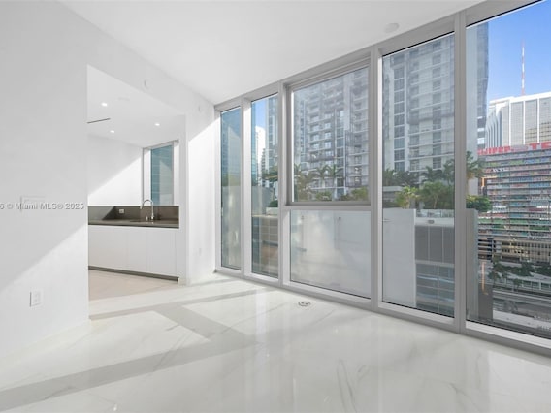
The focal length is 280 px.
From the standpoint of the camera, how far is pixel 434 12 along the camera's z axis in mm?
2322

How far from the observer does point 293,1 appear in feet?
7.22

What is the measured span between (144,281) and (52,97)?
8.61ft

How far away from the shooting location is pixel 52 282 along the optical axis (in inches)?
84.9

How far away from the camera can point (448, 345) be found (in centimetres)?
216

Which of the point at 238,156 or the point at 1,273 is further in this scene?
the point at 238,156

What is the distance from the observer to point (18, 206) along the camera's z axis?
1.95 m

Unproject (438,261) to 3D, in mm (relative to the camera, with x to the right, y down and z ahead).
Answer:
(1460, 492, 2548)

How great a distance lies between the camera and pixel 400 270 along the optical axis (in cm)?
278

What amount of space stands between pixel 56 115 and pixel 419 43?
318cm

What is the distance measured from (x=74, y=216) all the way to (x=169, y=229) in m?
1.73

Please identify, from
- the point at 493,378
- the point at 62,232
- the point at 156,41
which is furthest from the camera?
the point at 156,41

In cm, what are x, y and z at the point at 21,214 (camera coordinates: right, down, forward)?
(-181, 6, 197)

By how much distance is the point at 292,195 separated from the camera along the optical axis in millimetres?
3601

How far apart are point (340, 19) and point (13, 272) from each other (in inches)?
125

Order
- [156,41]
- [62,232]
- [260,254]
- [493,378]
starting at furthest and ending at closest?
[260,254]
[156,41]
[62,232]
[493,378]

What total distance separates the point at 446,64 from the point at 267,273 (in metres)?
3.06

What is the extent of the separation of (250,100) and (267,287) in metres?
2.60

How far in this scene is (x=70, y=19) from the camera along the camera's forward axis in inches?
88.6

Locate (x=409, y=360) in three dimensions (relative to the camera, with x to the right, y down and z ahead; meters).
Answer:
(0.92, 1.05, 1.94)

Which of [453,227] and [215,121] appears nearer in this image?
[453,227]

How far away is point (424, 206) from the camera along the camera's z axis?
2.62m

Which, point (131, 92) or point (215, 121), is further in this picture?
point (215, 121)
